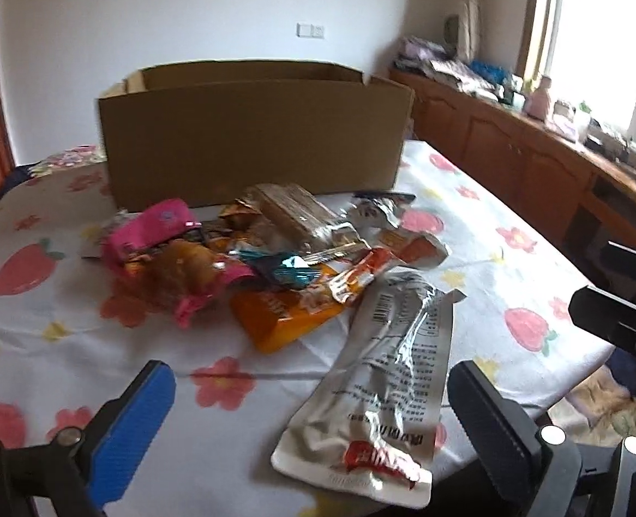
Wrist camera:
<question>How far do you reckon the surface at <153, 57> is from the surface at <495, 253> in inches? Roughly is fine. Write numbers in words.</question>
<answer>Seventy-nine inches</answer>
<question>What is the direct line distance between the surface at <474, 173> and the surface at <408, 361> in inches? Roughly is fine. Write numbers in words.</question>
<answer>Sixty-five inches</answer>
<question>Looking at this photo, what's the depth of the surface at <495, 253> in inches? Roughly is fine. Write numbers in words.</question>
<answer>Twelve inches</answer>
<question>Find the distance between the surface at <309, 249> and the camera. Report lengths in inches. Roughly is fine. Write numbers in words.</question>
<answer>Nine inches</answer>
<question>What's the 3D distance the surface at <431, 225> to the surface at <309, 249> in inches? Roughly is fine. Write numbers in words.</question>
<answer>Seven inches</answer>
